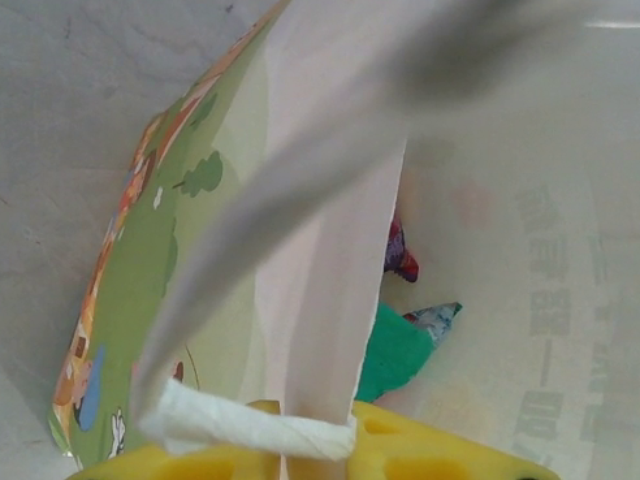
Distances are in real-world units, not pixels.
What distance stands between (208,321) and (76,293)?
19.1cm

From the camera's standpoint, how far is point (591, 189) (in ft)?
0.701

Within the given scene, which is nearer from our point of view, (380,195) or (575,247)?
(380,195)

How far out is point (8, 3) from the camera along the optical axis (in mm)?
276

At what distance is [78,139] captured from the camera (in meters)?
0.292

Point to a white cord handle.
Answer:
(253, 431)

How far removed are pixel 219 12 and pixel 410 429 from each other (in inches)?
13.60

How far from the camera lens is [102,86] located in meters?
0.303

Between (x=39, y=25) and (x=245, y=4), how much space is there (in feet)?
0.470

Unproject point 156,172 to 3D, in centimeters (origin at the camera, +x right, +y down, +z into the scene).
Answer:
(-5.7, -2.4, 17.8)

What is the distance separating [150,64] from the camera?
32.2 centimetres

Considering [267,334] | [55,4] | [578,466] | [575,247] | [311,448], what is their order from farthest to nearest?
[55,4] > [575,247] > [578,466] > [267,334] > [311,448]

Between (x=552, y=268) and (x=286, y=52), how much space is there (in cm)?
15.8

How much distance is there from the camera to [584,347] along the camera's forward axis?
0.212m

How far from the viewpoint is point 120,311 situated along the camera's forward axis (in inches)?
6.61

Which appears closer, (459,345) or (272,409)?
(272,409)

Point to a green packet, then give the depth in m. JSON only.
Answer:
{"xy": [396, 358], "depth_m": 0.259}

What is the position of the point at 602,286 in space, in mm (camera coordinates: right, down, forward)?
(115, 19, 210)

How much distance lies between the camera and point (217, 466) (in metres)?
0.070
